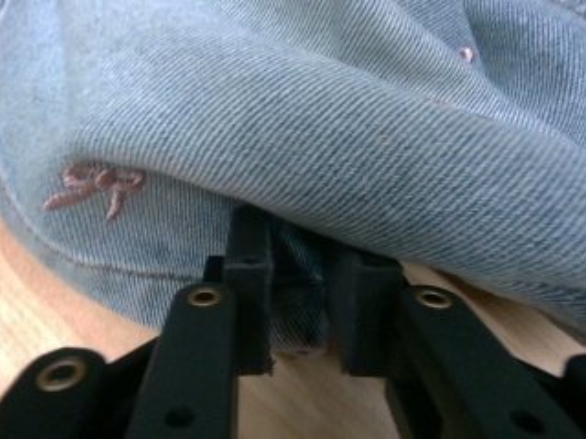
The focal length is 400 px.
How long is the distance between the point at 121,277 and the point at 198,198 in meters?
0.025

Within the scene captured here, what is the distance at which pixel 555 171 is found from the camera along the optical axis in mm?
72

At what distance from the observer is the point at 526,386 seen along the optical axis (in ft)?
0.181

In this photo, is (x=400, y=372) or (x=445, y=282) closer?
(x=400, y=372)

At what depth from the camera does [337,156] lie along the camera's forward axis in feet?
0.232

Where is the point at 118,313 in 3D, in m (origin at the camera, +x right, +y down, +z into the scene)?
(-0.040, 0.021, 0.087)

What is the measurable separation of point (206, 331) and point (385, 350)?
0.124 feet

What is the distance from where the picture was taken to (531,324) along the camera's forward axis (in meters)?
0.105

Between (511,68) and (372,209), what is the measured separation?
0.095 m

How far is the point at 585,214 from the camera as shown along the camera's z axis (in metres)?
0.071

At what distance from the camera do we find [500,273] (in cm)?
7.8

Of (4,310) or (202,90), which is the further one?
(4,310)

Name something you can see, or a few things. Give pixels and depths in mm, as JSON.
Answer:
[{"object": "pink stitched bow", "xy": [92, 185], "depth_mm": 84}]

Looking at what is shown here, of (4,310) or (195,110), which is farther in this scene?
(4,310)

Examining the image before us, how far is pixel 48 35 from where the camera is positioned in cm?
9.5

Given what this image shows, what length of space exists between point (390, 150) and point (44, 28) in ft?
0.306

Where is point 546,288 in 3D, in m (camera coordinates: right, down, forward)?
(0.049, 0.013, 0.081)

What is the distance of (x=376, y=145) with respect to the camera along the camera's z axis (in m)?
0.071
